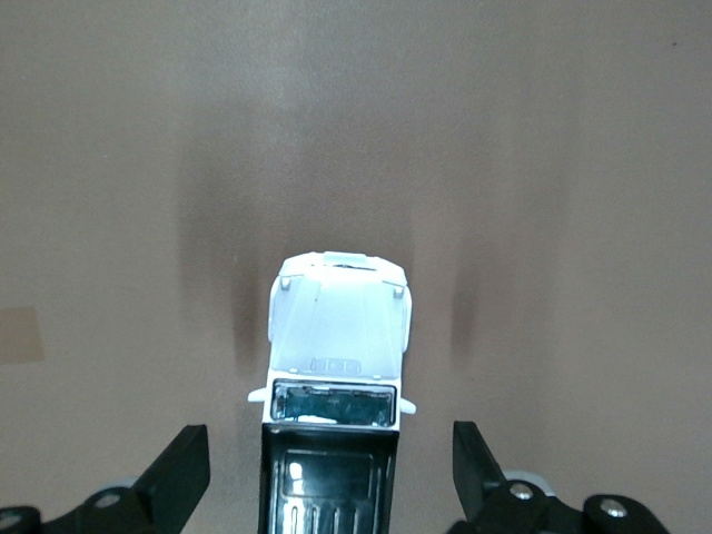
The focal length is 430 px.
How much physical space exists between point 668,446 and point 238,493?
0.189 meters

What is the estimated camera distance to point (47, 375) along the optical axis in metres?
0.177

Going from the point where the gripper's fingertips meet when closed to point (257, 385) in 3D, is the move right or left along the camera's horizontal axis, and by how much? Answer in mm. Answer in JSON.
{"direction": "left", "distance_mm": 32}

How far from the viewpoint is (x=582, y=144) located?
16.9 cm

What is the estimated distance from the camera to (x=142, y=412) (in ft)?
0.590

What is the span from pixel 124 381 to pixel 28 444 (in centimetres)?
5.0

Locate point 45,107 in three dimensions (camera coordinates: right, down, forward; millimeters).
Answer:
(-119, -62, 162)

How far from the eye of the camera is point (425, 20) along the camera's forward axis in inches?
6.34

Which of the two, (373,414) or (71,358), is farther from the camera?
(71,358)

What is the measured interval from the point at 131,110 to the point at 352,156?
0.086 meters

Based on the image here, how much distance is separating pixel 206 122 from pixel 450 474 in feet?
0.580

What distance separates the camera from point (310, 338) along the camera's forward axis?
14.1 centimetres

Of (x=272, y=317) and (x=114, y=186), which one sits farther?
(x=114, y=186)

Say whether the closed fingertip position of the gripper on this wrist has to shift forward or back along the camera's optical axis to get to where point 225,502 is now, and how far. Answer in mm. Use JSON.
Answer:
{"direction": "forward", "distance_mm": 22}

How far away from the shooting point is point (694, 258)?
0.176 m

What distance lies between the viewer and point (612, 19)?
163 mm

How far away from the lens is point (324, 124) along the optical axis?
0.165 m

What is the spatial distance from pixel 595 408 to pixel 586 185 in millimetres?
95

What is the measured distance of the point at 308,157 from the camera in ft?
0.548

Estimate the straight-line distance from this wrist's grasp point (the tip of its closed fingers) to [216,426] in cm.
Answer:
5.3

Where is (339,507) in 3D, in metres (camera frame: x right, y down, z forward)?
(-0.006, 0.074, 0.134)

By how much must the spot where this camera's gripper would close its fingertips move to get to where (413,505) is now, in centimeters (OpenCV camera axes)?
(3.4, 4.1, 2.4)

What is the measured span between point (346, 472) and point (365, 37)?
15.3cm

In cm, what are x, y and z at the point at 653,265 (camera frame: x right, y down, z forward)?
(12.1, -0.3, 17.6)
